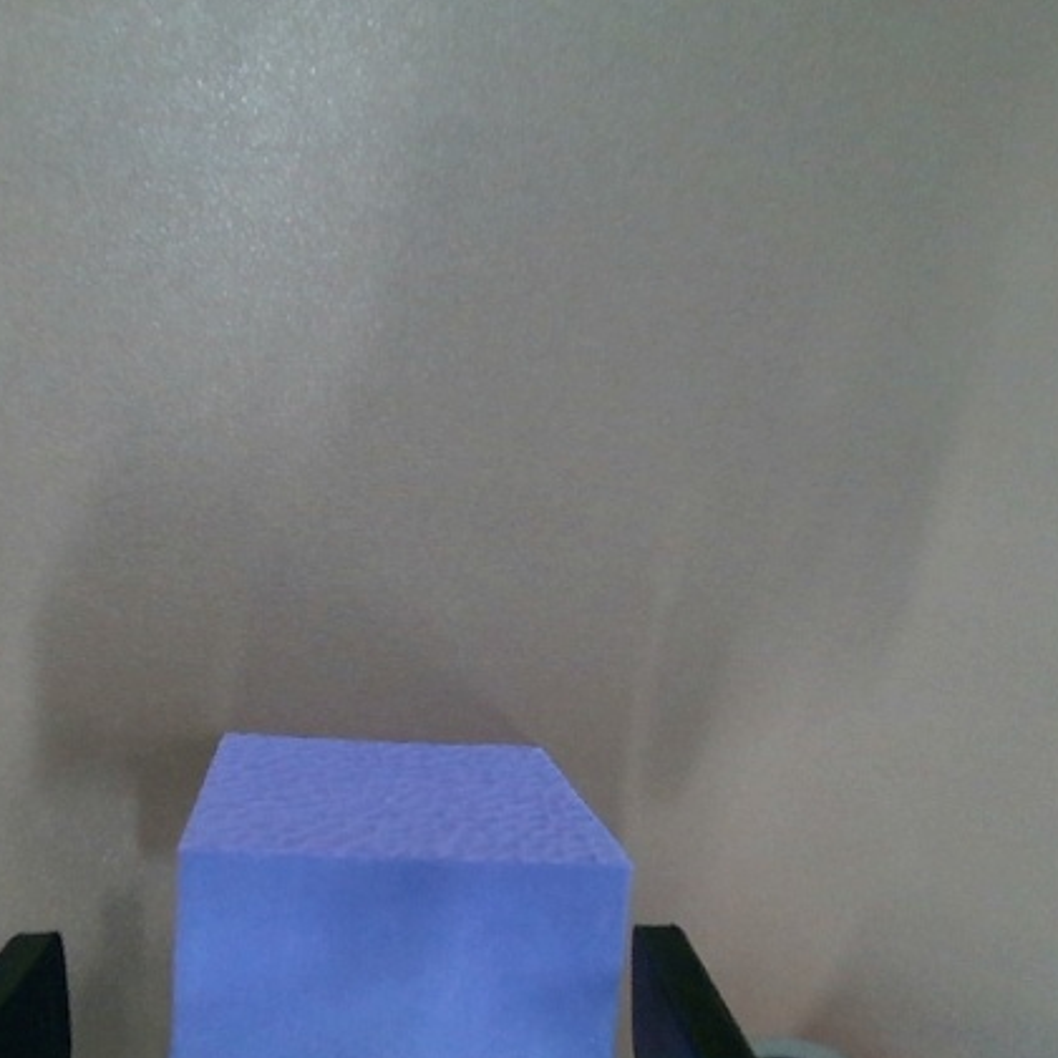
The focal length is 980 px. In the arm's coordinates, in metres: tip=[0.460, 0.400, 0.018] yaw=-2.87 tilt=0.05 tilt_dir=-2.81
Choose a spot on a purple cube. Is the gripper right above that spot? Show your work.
Purple cube: at (396, 966)
Going straight down, the gripper lands at: (349, 945)
Gap right in the picture ≈ 0.006 m
Gap up in the picture ≈ 0.019 m, after correcting for the viewing angle (in raw pixels, the point is below the landing spot)
Picture right, in the arm's axes = (cos(yaw), sin(yaw)) = (cos(-2.87), sin(-2.87)) = (-0.963, -0.268)
Picture up, in the arm's axes = (-sin(yaw), cos(yaw)) = (0.268, -0.963)
Move = gap right · picture right + gap up · picture up = 0.006 · (-0.963, -0.268) + 0.019 · (0.268, -0.963) = (-0.001, -0.020) m
Target = tip + move = (0.460, 0.400) + (-0.001, -0.020) = (0.459, 0.380) m
Length of the move = √((-0.001)² + (-0.020)²) = 0.02002 m
Lined up (within 0.02 m)? 0.02002 ≥ 0.02, so no
